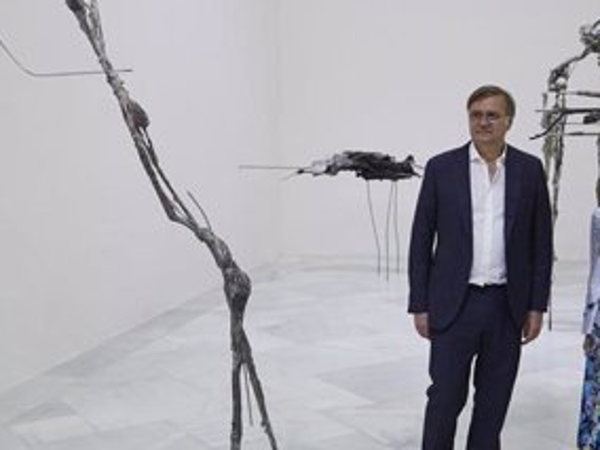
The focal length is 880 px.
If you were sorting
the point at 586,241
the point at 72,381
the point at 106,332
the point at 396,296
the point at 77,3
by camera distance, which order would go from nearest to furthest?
the point at 77,3, the point at 72,381, the point at 106,332, the point at 396,296, the point at 586,241

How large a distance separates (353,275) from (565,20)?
170 inches

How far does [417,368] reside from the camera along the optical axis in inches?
224

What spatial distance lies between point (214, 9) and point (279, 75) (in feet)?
8.70

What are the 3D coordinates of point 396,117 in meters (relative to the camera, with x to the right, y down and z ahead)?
(1.26, -1.40, 11.32)

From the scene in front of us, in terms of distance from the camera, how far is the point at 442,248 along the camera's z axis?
3.24 metres

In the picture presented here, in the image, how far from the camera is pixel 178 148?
7963 millimetres

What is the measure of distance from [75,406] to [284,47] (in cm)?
745

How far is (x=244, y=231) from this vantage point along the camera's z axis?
997 cm

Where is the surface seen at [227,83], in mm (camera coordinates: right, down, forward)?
(-765, -1502, 9307)

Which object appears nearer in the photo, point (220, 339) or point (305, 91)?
point (220, 339)

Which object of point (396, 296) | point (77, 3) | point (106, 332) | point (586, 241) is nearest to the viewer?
point (77, 3)

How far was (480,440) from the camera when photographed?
11.0 feet

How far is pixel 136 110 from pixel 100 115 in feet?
11.9

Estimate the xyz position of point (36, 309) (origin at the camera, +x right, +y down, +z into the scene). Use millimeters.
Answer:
(-1642, 526, 5642)

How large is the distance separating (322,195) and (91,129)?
5552 millimetres

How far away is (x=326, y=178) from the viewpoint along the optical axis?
37.5 feet

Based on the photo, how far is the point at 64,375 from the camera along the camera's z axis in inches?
221

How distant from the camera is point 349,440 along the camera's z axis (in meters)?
4.28

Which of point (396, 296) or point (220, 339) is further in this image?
point (396, 296)

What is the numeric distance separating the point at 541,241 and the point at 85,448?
236 centimetres

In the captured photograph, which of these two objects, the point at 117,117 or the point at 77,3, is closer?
the point at 77,3

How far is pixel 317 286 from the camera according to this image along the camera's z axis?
365 inches
